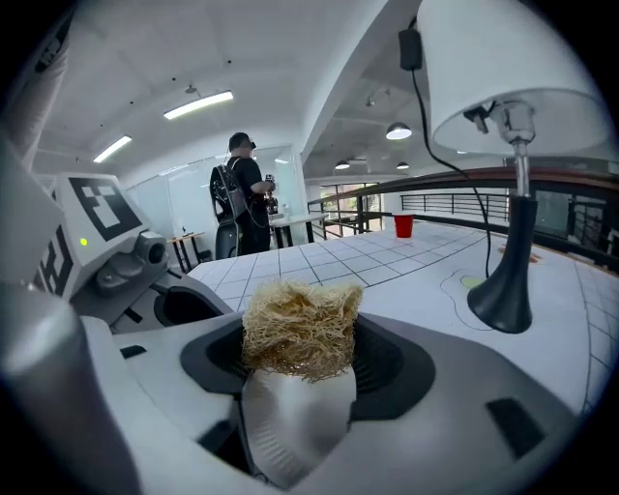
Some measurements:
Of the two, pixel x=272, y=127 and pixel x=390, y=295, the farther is pixel x=272, y=127.
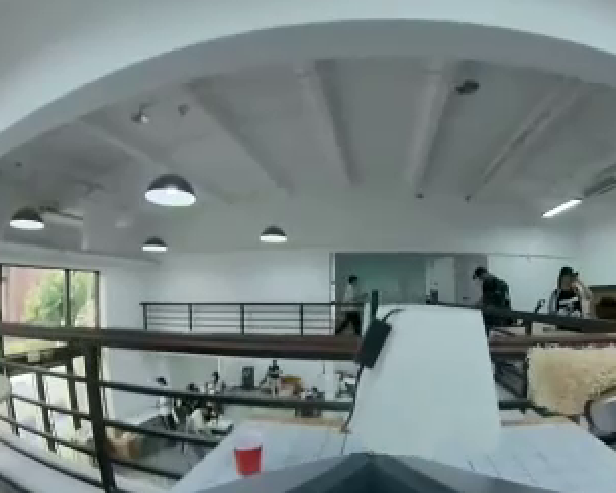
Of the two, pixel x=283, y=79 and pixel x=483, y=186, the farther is pixel x=483, y=186.
